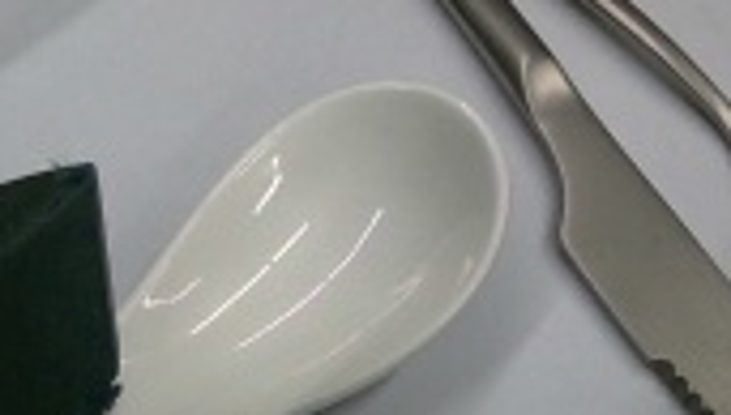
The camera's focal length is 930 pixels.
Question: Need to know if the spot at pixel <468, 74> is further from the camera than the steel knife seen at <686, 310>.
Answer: Yes

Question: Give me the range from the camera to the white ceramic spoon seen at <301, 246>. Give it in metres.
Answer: 0.141 metres

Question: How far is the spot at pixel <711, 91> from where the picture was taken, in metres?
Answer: 0.169 metres

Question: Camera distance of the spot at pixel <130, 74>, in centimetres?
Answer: 17.4 centimetres

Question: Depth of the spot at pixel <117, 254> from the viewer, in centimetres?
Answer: 15.2 centimetres

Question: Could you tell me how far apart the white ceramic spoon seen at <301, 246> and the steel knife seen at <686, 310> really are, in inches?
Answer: 2.4 inches

